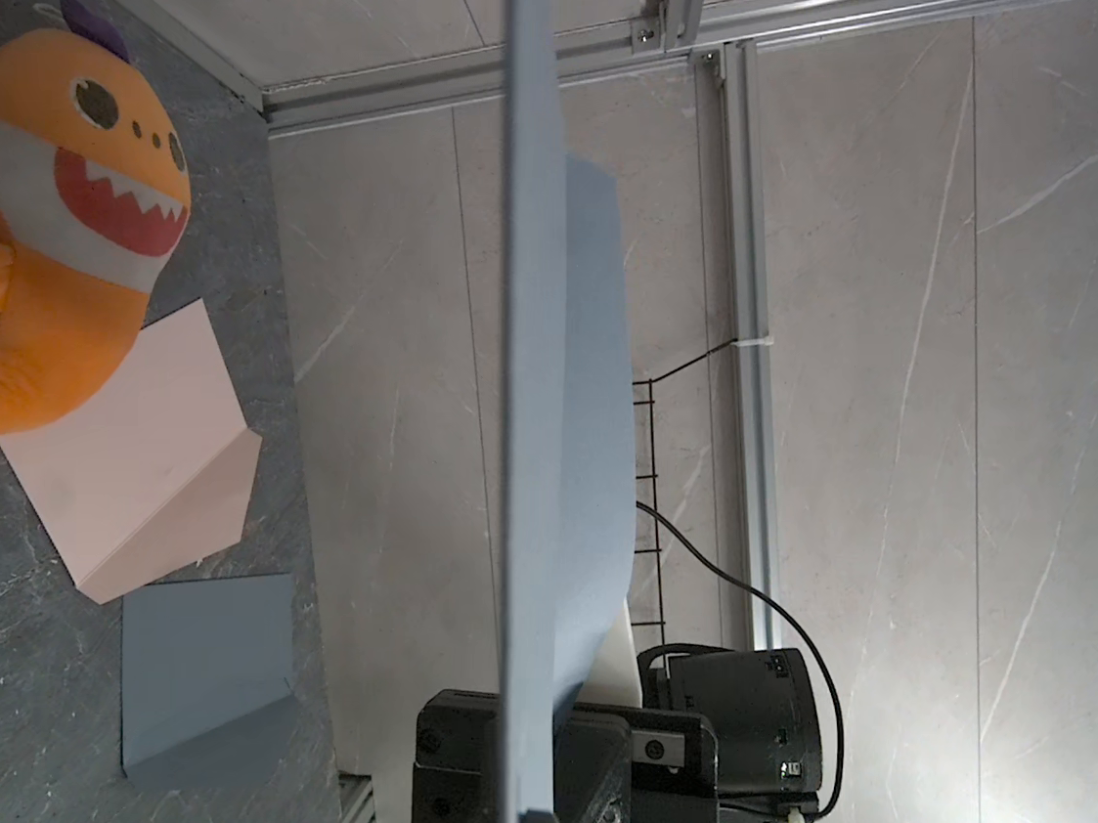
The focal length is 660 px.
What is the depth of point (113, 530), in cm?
43.6
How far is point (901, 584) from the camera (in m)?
0.679
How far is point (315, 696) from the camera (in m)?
0.695
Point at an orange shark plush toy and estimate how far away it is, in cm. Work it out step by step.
Position in the image: (74, 165)
Opposite edges: (0, 433), (110, 23)
Span in pixels = sqrt((110 - 0)^2 + (433 - 23)^2) = 424 px
Real span ≈ 21.4 cm
Distance = focal length * real span / span in pixels = 660 * 21.4 / 424 = 33.3 cm
